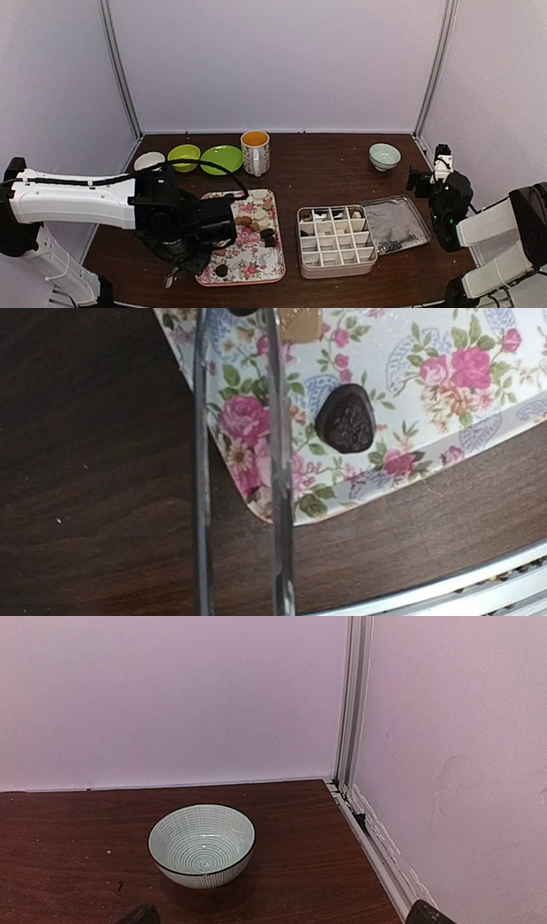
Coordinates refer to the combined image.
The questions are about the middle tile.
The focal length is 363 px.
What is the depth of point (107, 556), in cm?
23.4
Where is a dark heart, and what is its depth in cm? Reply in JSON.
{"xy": [345, 417], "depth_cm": 16.3}
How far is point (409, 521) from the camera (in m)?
0.19
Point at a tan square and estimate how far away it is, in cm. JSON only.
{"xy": [298, 313], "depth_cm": 16.3}
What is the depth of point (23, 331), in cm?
21.3
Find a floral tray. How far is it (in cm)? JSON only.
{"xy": [446, 320], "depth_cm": 15.6}
